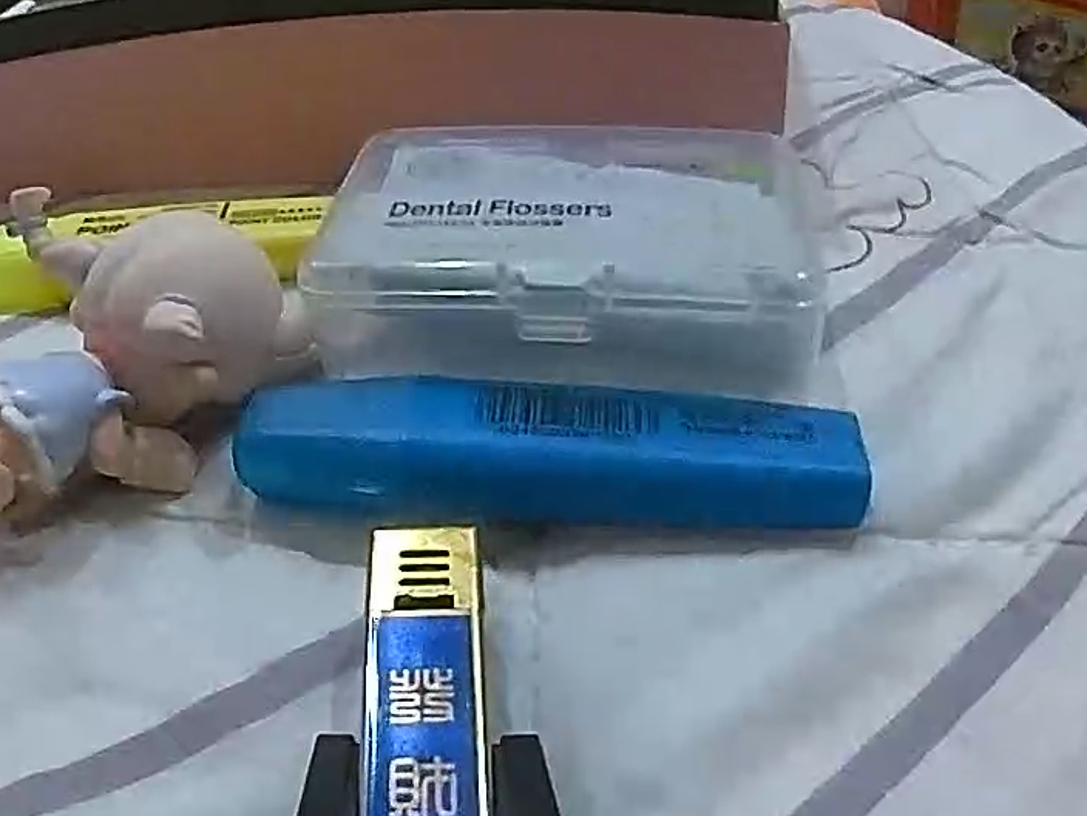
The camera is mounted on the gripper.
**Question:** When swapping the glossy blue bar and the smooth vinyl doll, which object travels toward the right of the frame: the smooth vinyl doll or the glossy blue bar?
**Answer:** The smooth vinyl doll

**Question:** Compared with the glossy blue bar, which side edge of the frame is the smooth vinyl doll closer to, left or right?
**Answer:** Left

